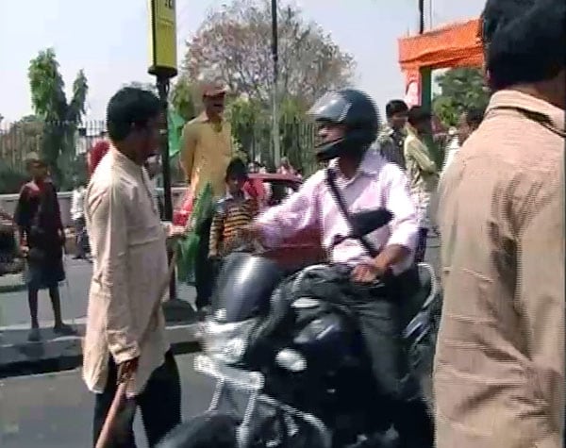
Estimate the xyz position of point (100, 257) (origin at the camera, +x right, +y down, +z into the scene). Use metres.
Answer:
(-0.62, 0.12, 4.36)

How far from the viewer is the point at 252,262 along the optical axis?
159 inches

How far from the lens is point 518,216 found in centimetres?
210

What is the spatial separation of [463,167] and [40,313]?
31.0ft

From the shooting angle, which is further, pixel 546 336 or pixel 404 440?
pixel 404 440

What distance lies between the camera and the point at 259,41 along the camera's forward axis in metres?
36.5

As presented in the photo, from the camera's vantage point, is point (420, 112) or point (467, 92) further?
point (467, 92)

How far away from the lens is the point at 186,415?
19.8ft

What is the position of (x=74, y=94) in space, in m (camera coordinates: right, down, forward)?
(-4.96, -3.07, 30.48)

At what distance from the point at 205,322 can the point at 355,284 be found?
53cm

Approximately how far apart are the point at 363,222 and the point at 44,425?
3.32m

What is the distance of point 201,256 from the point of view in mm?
9172

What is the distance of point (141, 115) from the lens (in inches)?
178

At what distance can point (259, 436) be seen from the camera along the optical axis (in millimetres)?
3934

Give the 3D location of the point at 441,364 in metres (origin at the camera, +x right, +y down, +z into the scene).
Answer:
(0.28, 0.25, 2.28)

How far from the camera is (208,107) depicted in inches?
358

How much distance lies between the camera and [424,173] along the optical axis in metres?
10.2

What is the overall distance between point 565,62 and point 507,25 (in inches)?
6.0

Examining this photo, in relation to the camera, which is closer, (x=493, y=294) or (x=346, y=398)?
(x=493, y=294)

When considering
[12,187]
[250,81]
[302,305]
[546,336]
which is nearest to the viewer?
[546,336]

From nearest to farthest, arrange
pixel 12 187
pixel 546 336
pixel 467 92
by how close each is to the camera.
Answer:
pixel 546 336 → pixel 12 187 → pixel 467 92

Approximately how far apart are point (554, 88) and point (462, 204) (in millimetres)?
256

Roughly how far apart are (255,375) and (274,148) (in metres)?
17.4
